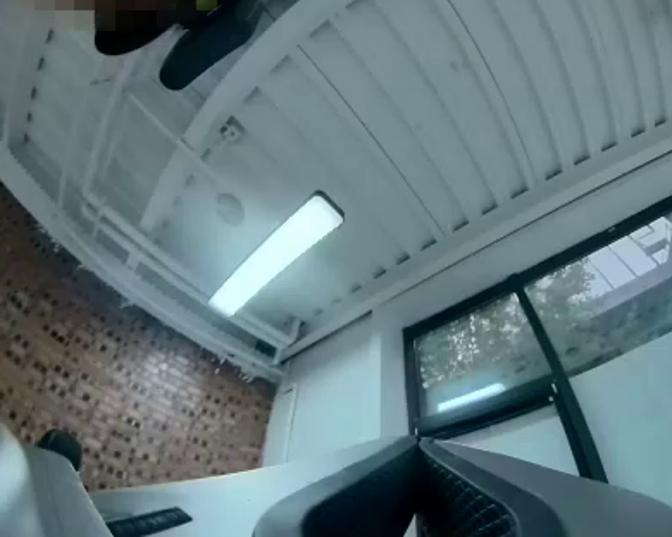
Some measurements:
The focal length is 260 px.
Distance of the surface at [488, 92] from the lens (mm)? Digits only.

1480

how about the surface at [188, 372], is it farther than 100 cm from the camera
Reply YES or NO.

YES

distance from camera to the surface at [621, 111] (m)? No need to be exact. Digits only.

1.15

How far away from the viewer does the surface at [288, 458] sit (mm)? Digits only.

2137

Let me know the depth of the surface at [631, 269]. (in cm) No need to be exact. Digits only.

114

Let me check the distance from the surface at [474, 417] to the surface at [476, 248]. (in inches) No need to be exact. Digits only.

52

